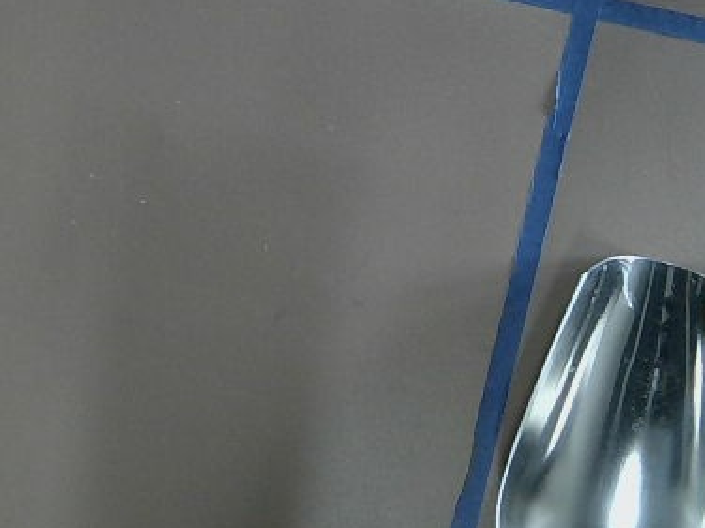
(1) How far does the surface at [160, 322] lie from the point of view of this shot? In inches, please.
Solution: 14.2in
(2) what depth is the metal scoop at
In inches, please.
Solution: 13.2in
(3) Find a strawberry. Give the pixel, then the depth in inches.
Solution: I can't find the strawberry in this picture.
